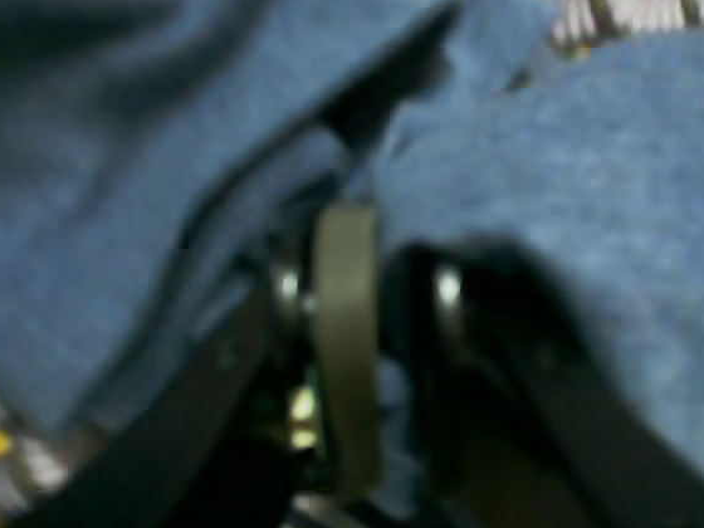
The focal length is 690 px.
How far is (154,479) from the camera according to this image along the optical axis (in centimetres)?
6.4

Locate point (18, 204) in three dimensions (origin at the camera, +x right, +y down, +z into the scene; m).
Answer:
(-0.070, -0.012, 0.151)

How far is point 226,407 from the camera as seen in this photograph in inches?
2.92

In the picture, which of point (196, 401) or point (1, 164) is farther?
point (1, 164)

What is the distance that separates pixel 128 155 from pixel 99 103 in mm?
11

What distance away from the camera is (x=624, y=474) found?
62 mm

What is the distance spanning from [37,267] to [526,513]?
12.0 centimetres

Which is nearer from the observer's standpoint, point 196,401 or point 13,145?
point 196,401

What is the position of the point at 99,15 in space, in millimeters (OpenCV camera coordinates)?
(-47, -46, 134)

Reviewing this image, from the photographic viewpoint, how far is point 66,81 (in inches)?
5.43

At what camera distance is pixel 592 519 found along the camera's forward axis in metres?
0.058

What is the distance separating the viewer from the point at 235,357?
0.083 meters

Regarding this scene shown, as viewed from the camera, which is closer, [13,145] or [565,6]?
[13,145]

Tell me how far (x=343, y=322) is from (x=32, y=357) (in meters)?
0.095

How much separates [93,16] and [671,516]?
5.02 inches

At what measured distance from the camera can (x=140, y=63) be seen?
0.132 meters

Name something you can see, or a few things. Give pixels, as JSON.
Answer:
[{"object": "T-shirt", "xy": [693, 225]}]

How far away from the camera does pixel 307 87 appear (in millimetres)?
134
